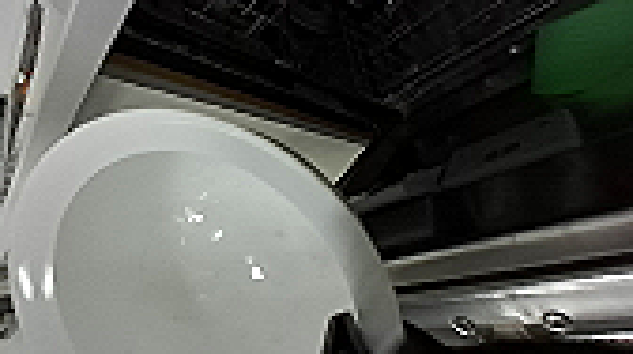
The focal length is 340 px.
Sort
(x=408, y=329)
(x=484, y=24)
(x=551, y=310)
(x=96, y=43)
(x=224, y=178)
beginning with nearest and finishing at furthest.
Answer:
(x=408, y=329), (x=224, y=178), (x=551, y=310), (x=96, y=43), (x=484, y=24)

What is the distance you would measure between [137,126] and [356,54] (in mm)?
686

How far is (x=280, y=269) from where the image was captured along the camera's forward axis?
141 mm

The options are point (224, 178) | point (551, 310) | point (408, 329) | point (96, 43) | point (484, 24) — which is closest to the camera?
point (408, 329)

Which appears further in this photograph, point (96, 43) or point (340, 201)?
point (96, 43)

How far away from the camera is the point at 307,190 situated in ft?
0.326

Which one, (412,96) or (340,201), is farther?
(412,96)

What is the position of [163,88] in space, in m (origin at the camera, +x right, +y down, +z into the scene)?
(-0.194, -0.114, 0.436)

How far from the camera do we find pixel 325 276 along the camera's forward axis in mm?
132

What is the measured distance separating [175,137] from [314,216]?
2.10 inches

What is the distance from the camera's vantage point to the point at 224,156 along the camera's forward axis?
0.356 feet

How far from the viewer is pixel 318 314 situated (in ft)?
0.440

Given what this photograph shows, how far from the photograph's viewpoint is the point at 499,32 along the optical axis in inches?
23.17

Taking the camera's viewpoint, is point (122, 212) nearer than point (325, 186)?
No

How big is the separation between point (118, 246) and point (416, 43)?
0.723 meters

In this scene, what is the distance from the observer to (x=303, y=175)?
0.100m

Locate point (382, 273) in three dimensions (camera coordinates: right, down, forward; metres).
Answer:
(0.019, 0.028, 0.097)

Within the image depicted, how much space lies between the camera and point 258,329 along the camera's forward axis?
0.148m

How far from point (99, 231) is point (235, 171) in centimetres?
6.8

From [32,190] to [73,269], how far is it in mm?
37

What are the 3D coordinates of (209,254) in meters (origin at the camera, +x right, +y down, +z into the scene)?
(-0.048, 0.035, 0.152)

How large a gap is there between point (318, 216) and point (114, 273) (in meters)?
0.107

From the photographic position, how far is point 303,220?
12.0cm
